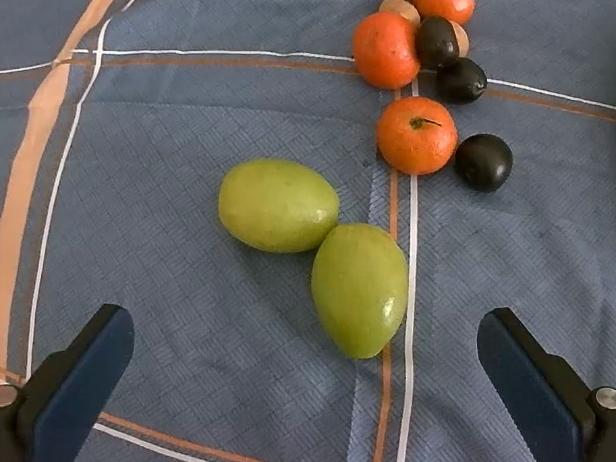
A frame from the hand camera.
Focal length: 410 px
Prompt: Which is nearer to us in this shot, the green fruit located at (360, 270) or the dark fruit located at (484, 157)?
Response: The green fruit

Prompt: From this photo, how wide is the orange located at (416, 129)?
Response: 3.7 cm

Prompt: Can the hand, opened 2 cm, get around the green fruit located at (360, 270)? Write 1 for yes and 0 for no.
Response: 0

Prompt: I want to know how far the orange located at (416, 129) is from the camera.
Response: 17.3 cm

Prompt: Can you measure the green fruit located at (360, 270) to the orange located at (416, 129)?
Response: 6.6 cm

